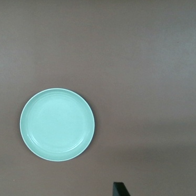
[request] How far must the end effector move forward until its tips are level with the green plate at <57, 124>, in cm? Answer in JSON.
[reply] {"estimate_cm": 39.9}
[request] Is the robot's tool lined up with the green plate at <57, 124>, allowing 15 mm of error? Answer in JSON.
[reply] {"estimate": false}
